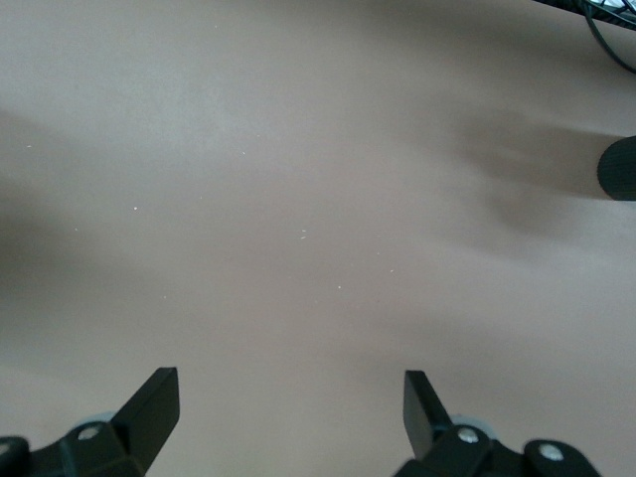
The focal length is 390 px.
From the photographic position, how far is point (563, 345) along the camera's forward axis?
61.2 centimetres

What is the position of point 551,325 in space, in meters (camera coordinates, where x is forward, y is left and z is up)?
(0.608, -0.368, -0.136)

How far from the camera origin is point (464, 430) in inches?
4.16

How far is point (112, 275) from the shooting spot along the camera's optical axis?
61.2 centimetres

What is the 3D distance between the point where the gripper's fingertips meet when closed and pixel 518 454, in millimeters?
88

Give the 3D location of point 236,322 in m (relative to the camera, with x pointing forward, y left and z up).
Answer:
(0.617, 0.136, -0.132)

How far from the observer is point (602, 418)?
0.62 m

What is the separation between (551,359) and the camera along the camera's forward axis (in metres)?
0.61

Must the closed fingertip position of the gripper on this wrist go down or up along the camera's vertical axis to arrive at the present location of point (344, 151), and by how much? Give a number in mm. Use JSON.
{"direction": "up", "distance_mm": 194}

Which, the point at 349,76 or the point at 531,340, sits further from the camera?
the point at 531,340

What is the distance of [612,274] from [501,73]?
0.36 metres

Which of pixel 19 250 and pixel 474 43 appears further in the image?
pixel 19 250

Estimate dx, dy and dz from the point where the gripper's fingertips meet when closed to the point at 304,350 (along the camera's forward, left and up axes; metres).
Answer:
(0.456, 0.015, -0.118)

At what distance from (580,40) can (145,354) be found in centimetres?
82.6

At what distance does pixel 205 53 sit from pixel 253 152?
163 mm

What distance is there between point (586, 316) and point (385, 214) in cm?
36.2

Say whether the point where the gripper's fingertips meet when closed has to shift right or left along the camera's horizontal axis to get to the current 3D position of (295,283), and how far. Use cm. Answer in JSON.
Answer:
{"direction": "left", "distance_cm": 2.8}

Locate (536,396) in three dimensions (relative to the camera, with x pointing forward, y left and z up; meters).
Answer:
(0.622, -0.352, -0.255)

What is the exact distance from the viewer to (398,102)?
0.57m

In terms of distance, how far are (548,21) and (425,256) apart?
38.8cm

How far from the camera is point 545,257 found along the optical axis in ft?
1.96

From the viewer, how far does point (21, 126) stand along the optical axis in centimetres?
58.7

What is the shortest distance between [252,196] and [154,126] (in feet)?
0.60

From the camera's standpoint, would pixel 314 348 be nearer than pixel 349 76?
No

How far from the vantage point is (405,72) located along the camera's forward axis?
56.9cm
